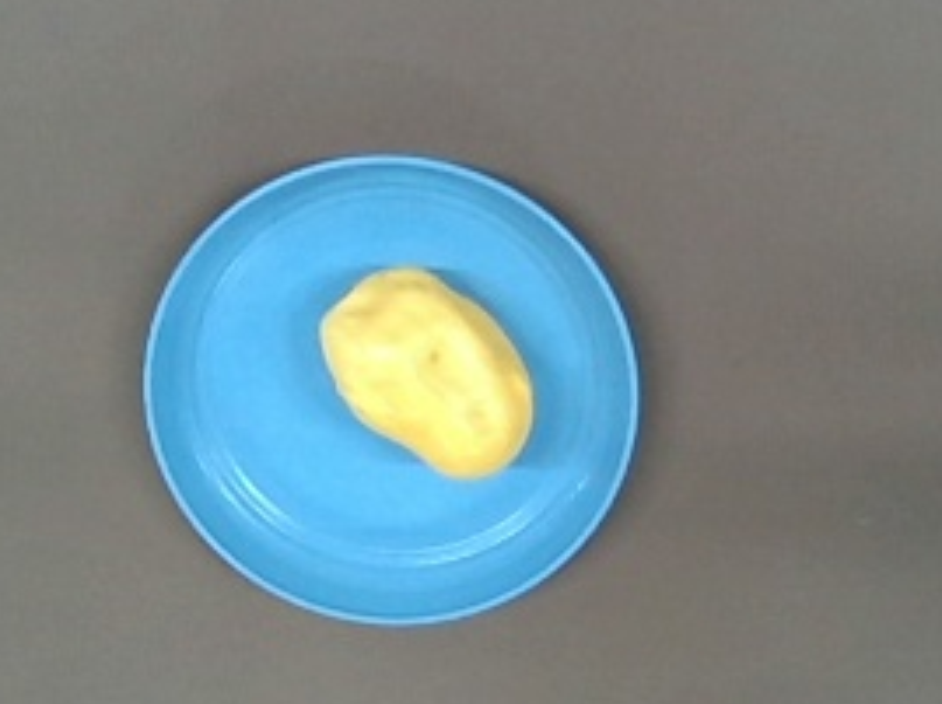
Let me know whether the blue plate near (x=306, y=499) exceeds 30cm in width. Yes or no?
no
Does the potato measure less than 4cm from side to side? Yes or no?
no
